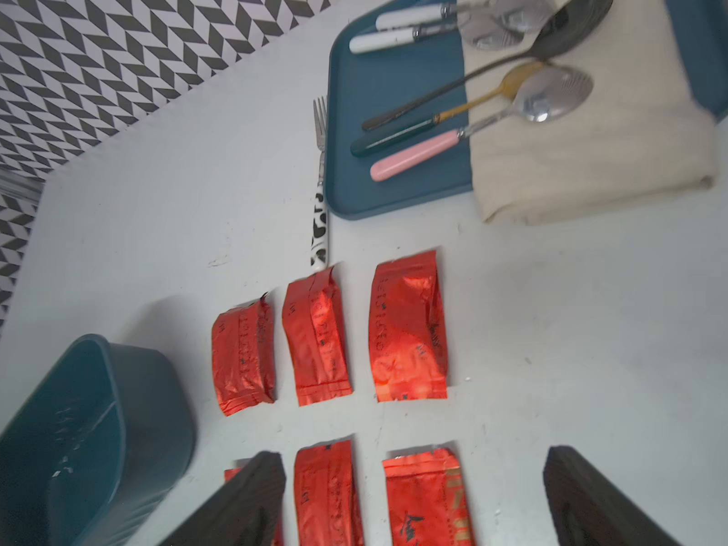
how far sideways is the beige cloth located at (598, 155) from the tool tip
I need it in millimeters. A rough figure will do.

Something like 130 millimetres right.

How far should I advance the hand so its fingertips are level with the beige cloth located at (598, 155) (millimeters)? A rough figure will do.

151 millimetres more.

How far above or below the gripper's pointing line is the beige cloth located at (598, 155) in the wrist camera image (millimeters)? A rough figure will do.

It's 68 millimetres up.

